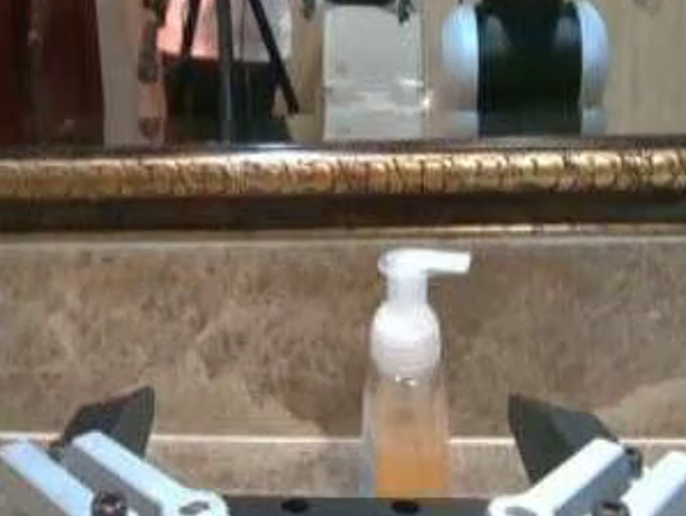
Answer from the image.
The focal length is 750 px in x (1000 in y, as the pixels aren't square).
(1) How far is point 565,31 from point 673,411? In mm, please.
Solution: 695 mm
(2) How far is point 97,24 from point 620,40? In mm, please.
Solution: 1807 mm
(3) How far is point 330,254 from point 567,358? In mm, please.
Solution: 184 mm
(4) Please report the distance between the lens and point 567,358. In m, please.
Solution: 0.567 m
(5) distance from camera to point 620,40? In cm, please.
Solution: 265.9 cm
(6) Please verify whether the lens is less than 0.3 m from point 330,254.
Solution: no
